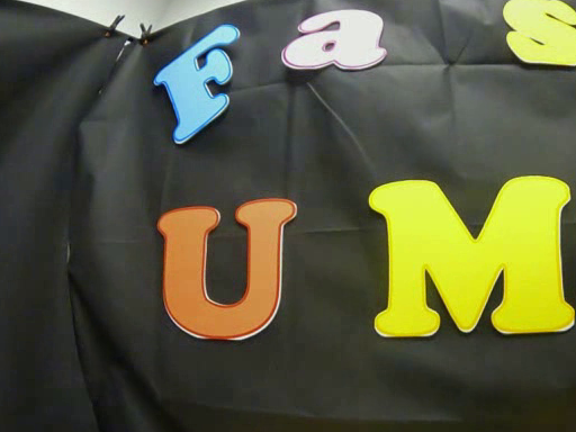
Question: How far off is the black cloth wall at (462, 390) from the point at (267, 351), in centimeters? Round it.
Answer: Estimated: 37 centimeters.

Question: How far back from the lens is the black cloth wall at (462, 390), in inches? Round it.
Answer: It's 19 inches away.

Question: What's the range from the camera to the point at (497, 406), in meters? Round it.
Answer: Approximately 0.46 meters.

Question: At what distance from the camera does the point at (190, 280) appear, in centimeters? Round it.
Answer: I'd estimate 73 centimeters.

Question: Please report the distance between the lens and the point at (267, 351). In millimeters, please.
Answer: Somewhere near 634 millimeters.

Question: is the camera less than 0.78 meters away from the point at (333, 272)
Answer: Yes.

